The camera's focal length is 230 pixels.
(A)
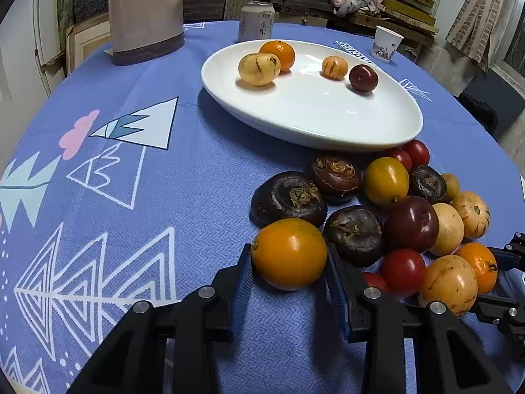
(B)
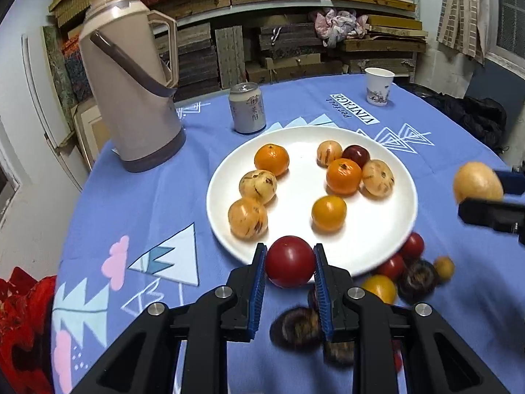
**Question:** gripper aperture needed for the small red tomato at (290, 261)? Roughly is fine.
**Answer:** 24 mm

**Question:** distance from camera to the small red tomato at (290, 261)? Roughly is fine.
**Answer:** 104 mm

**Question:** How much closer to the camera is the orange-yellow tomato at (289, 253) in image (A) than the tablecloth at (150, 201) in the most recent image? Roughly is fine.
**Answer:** 214 mm

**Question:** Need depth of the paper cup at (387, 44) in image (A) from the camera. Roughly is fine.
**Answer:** 418 mm

